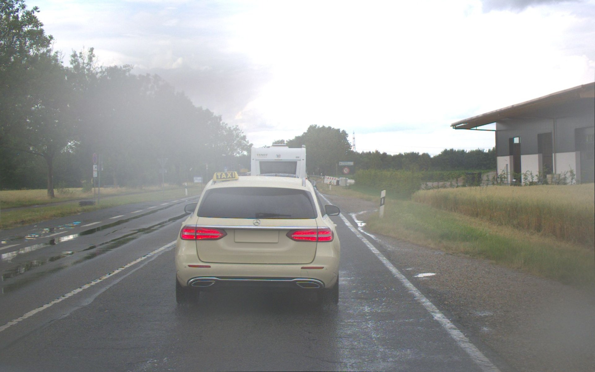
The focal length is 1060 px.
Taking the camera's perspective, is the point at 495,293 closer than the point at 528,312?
No

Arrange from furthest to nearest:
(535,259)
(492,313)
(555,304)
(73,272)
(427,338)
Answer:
(535,259), (73,272), (555,304), (492,313), (427,338)

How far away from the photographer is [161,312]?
11.4 m

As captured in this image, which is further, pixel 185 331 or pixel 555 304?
pixel 555 304

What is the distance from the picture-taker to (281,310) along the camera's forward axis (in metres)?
10.9

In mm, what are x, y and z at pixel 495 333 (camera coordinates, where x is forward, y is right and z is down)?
(10747, 2022, 1523)

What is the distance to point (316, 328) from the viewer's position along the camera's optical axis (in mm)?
10617

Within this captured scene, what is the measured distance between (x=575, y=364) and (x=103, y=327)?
4462mm

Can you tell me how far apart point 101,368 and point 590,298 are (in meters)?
8.05

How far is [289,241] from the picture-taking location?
1086 centimetres

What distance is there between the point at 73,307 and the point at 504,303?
5260 mm

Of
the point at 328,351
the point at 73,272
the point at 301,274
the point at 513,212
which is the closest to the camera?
the point at 328,351

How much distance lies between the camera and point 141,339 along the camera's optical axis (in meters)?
9.83

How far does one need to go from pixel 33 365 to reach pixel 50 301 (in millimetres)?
4396

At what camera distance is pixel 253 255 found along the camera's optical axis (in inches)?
428

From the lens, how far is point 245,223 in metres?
10.9

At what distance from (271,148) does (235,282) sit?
32.9 meters

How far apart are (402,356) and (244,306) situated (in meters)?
2.54

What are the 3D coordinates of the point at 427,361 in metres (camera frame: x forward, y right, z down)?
(8.76, 1.09, 1.47)

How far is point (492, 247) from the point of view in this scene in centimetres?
2064

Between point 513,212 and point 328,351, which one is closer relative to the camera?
point 328,351

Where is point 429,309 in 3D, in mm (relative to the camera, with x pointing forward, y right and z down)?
(11785, 1490, 1403)

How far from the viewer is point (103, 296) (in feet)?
42.1
